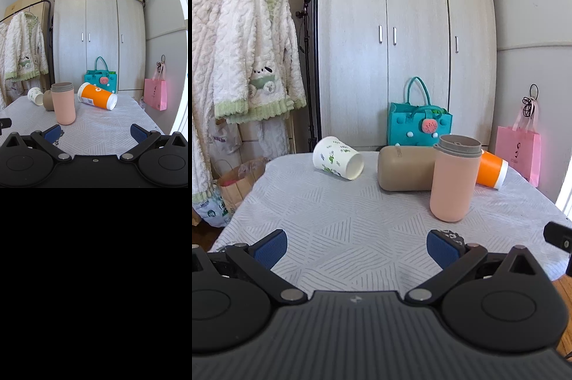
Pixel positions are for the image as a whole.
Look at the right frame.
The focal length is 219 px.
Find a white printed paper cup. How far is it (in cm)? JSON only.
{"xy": [338, 162], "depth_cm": 38.6}
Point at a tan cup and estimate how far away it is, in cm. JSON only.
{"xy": [406, 172], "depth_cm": 33.2}
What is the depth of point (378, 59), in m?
0.951
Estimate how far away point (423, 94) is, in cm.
103.1
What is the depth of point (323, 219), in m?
0.298
